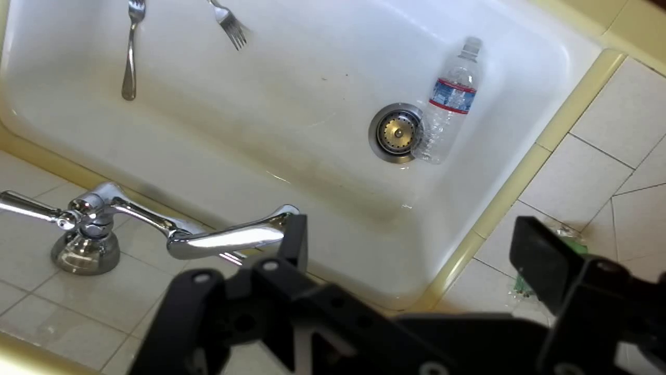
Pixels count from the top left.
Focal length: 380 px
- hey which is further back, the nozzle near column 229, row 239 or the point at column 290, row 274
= nozzle near column 229, row 239
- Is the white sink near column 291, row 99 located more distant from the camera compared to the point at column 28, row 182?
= Yep
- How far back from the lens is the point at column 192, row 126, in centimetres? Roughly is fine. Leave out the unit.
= 73
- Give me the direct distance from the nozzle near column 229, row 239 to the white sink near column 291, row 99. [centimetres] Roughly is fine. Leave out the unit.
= 38
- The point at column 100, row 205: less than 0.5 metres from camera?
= Yep
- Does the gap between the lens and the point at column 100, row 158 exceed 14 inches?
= Yep
